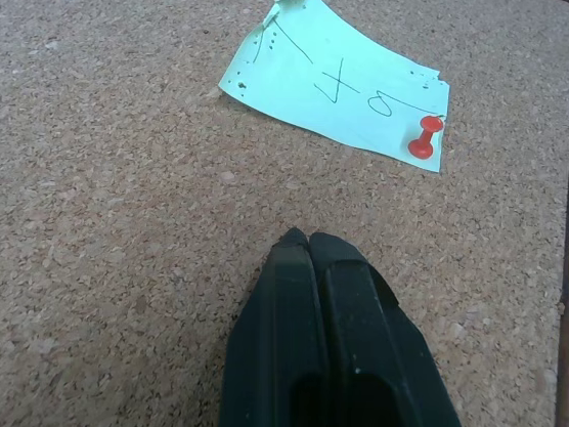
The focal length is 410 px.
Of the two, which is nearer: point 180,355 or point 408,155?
point 180,355

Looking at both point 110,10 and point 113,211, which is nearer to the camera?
point 113,211

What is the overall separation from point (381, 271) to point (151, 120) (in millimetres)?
83

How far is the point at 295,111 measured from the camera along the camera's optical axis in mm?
135

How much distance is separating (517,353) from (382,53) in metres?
0.115

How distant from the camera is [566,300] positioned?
0.356ft

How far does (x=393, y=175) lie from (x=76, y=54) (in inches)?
4.59

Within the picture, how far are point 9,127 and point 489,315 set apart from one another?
5.72 inches

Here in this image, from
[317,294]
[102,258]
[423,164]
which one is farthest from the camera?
[423,164]

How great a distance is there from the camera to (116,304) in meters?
0.093

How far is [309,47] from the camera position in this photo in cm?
15.0

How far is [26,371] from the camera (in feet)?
0.273

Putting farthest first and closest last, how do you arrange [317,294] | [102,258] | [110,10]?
[110,10] > [102,258] > [317,294]

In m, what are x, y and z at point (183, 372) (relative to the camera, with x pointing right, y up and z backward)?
(-0.022, -0.035, -0.087)

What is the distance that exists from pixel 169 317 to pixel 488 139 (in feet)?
0.391

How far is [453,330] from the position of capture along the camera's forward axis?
0.329 ft

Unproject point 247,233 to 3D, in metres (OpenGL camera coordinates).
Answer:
(-0.010, -0.005, -0.108)

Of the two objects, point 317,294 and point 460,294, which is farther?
point 460,294

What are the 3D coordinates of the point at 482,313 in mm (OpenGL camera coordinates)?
(51, -26, -104)

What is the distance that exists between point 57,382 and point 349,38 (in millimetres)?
148

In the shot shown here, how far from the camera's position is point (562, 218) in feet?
0.409

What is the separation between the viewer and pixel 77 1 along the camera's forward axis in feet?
0.511

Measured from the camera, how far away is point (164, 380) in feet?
0.282
